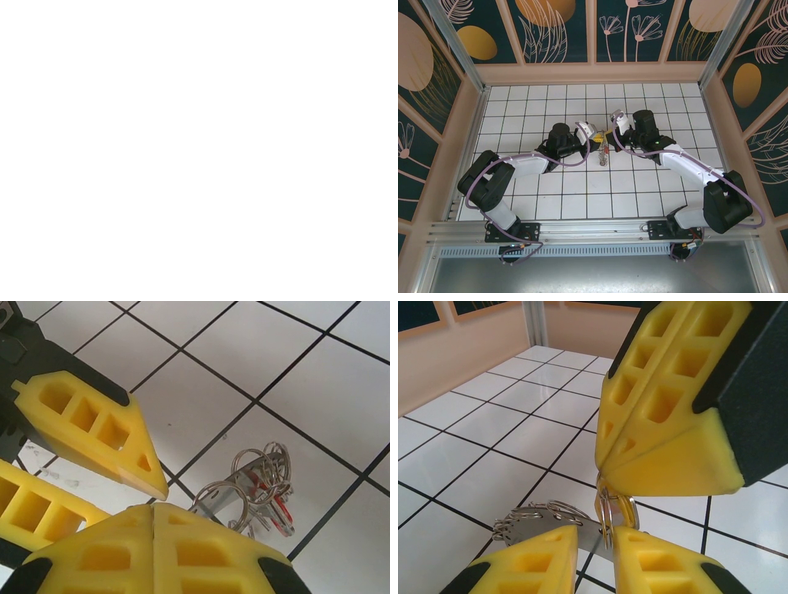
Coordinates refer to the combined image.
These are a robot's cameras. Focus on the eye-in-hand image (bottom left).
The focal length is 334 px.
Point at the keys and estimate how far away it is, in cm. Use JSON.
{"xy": [265, 496], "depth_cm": 23.9}
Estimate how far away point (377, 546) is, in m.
0.218
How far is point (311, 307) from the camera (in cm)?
33.6
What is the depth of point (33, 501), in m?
0.107
